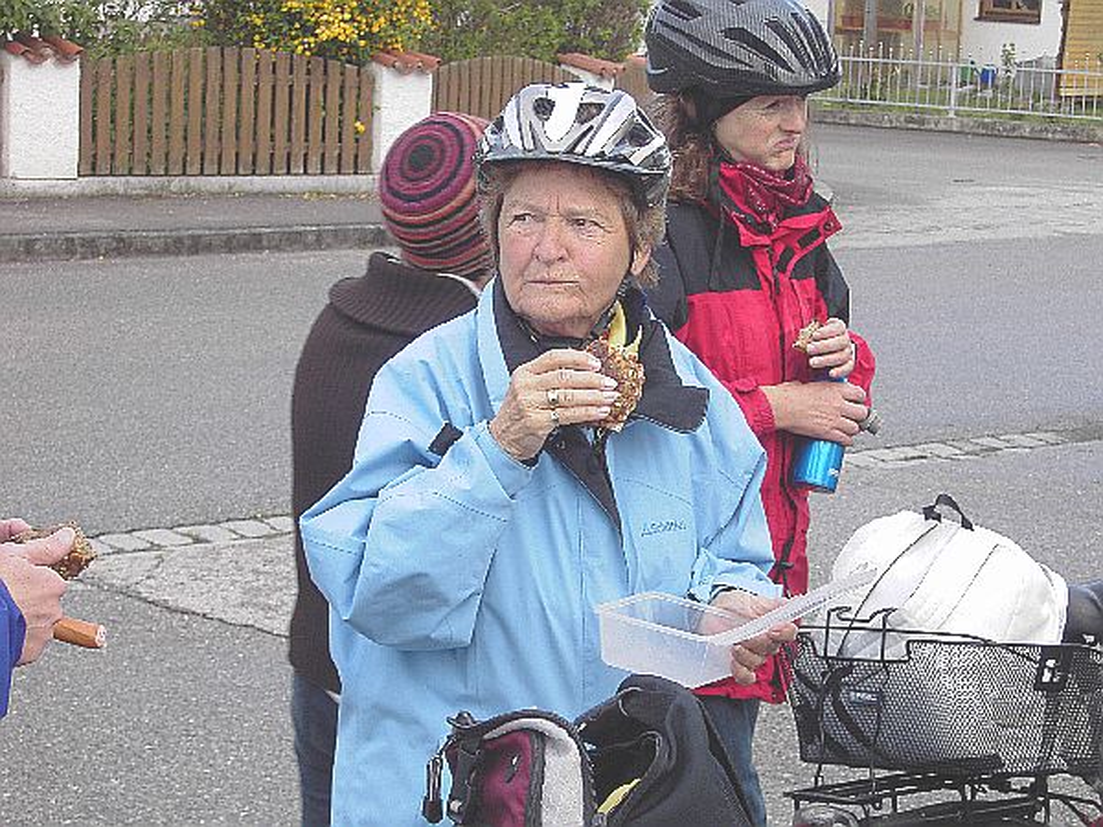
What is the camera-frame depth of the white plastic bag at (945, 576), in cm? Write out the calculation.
Edges: (830, 606), (1067, 584)
Real span across the line of sight ~ 37.1 cm
Apparent span = sqrt((1067 - 830)**2 + (606 - 584)**2) = 238 px
Focal length ~ 2120 px
Distance from the camera = focal length * real span / apparent span = 2120 * 37.1 / 238 = 330.5 cm
